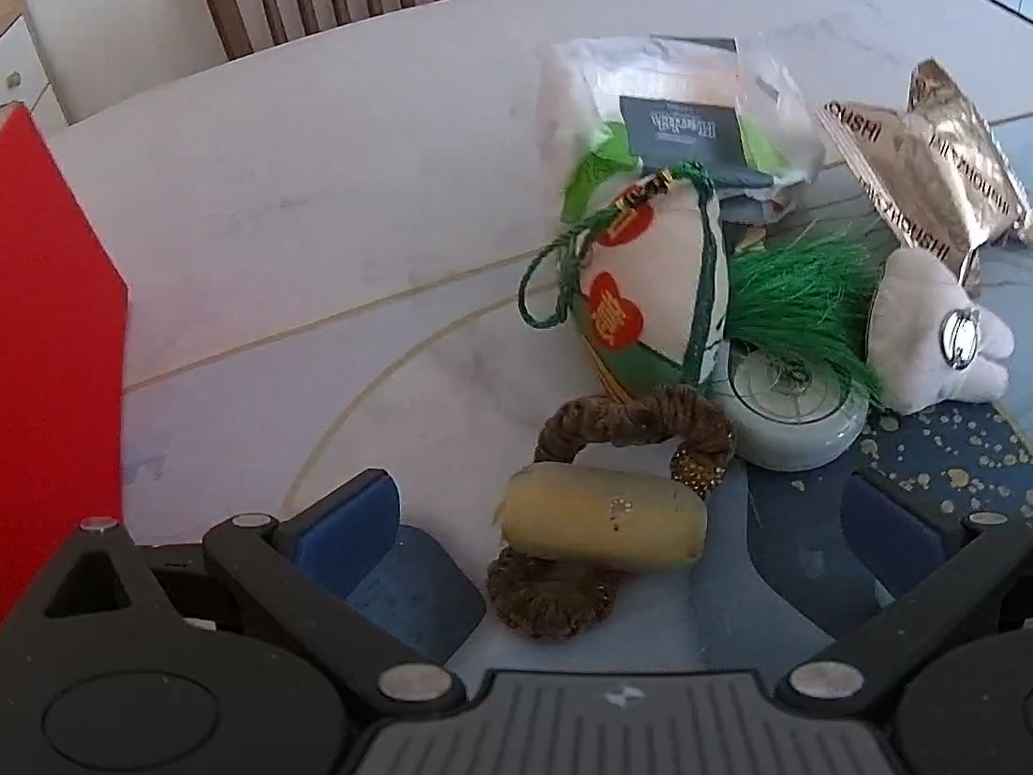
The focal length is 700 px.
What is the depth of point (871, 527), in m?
0.122
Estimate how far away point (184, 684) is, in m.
0.052
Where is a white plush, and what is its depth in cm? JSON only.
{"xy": [935, 335], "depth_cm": 20.1}
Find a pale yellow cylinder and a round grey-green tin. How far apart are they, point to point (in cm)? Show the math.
Pale yellow cylinder: pixel (602, 520), depth ≈ 16.8 cm
Round grey-green tin: pixel (789, 417), depth ≈ 20.1 cm
Gap in the image plane ≈ 5.8 cm
Depth gap = 20.1 - 16.8 = 3.3 cm
Total distance = sqrt(gap in the image plane^2 + depth gap^2) = sqrt(5.8^2 + 3.3^2) = 6.7 cm
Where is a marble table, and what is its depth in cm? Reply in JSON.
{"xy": [302, 190], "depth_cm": 31.7}
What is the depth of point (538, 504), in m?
0.169
